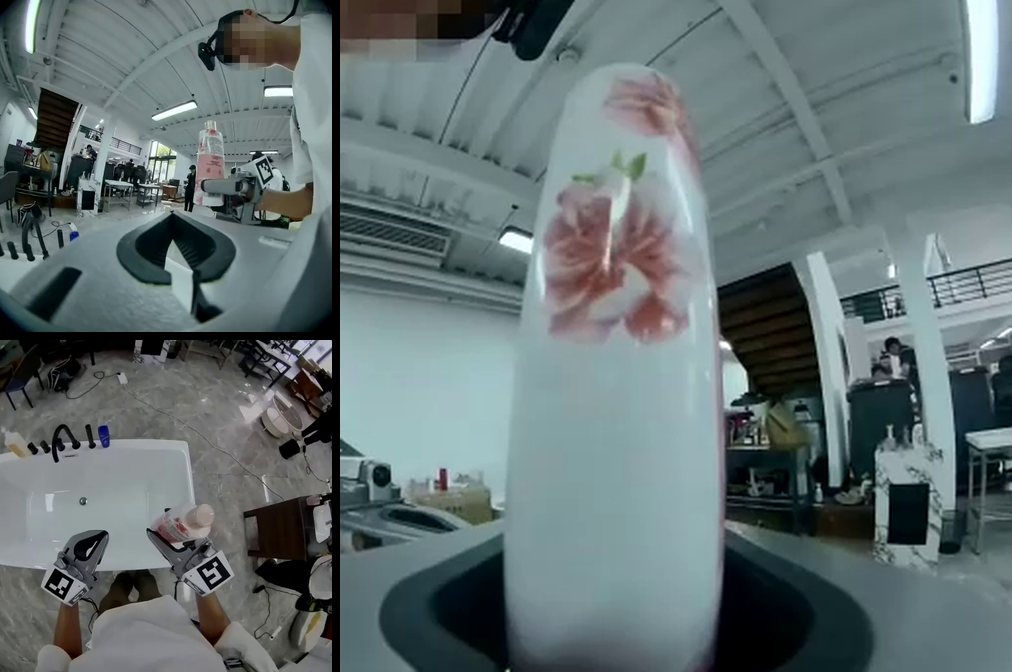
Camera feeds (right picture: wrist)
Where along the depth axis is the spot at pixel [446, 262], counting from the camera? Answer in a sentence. I'd say 2.57 m.
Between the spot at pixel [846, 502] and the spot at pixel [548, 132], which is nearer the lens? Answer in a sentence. That's the spot at pixel [548, 132].
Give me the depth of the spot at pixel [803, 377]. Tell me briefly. Depth: 4.38 m.
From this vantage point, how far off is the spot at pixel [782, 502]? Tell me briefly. Approximately 2.26 m.
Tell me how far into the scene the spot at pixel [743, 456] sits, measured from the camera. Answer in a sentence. I'd say 2.32 m.
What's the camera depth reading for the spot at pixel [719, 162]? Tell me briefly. About 2.08 m from the camera.
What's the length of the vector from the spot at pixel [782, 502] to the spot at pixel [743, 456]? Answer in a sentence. They're about 0.56 m apart.
